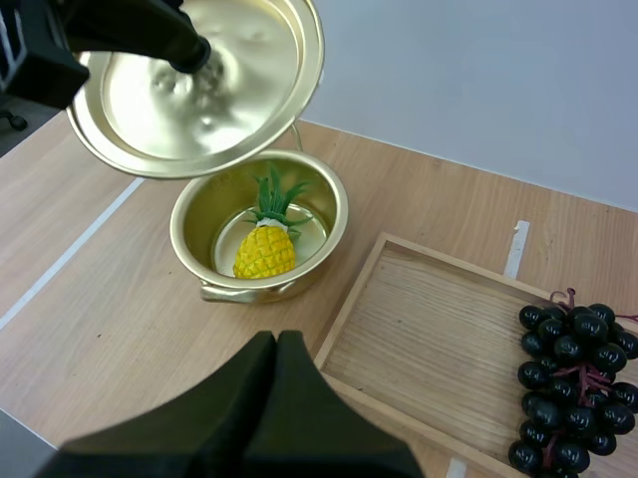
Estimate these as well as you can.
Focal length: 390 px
<question>Using depth, how far is the spot at pixel 167,261 from the spot at pixel 70,376? Give it in inches.</question>
<answer>about 5 inches</answer>
<question>What's the z-distance of the spot at pixel 152,236 from the camera? Give it in inches.</question>
<answer>about 17 inches</answer>
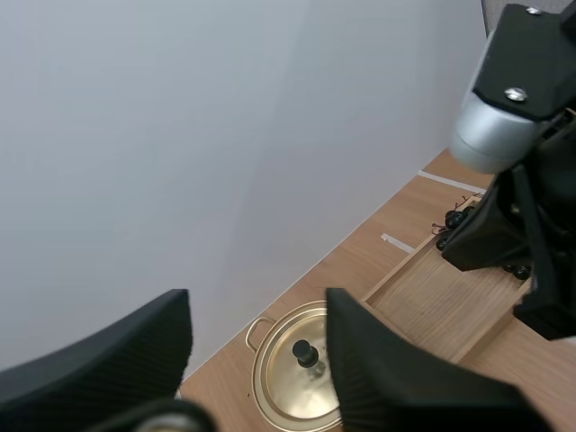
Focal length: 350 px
<question>Using depth, how far is the spot at pixel 117,237 from the spot at pixel 273,49? Give it in inches.</question>
<answer>about 13 inches</answer>
<question>What's the z-distance of the spot at pixel 117,237 from the camera? Give it in inches.</question>
<answer>about 18 inches</answer>
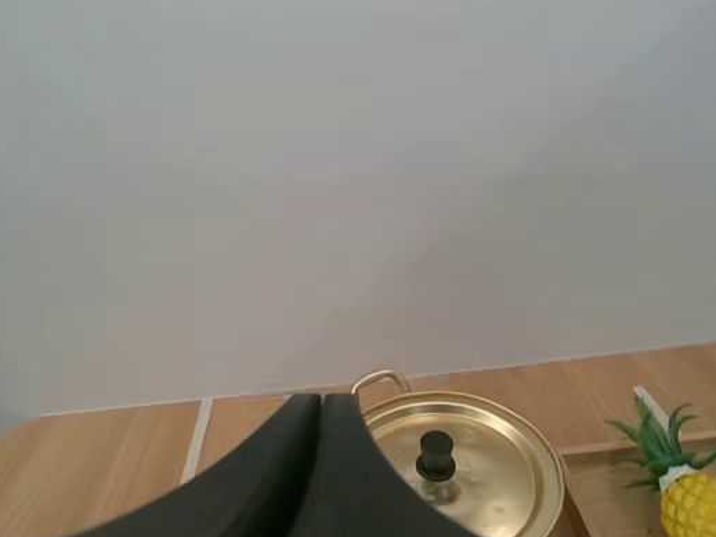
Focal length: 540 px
<question>Using depth, how far is the spot at pixel 492,191 from the spot at pixel 6,61? Give it in inches.</question>
<answer>about 16 inches</answer>
<question>What's the z-distance of the spot at pixel 492,191 from the camera? Give it in inches.</question>
<answer>about 19 inches</answer>
